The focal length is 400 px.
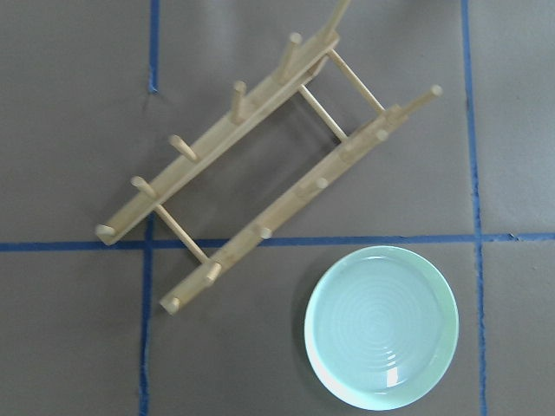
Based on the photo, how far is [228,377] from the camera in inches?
17.83

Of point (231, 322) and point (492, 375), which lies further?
point (492, 375)

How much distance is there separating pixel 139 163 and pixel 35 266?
0.155 m

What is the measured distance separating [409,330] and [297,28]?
1.296 feet

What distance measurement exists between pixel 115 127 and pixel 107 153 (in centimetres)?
3.1

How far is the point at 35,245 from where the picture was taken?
43.0 centimetres

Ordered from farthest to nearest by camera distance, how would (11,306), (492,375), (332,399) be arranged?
(492,375) > (332,399) > (11,306)

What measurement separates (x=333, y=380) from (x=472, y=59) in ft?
1.463

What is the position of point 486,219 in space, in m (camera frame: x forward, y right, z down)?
(0.517, 0.269, 0.013)

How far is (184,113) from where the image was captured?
1.529ft

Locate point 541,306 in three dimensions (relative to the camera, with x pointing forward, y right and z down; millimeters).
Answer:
(520, 343, 126)

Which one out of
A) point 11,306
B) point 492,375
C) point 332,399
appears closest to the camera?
point 11,306

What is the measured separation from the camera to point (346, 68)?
0.466m

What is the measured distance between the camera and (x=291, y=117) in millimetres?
485

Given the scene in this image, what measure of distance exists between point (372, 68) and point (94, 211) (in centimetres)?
37.4

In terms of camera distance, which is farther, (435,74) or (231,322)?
(435,74)

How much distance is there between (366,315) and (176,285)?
225 millimetres

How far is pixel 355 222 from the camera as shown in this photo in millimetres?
489

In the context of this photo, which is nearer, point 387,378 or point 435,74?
point 387,378

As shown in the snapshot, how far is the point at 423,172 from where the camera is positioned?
1.668 ft

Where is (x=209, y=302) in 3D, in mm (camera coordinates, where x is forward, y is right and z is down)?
(455, -77, 106)

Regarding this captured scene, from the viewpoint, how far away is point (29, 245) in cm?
42.9

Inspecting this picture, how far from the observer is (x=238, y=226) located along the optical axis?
18.33 inches
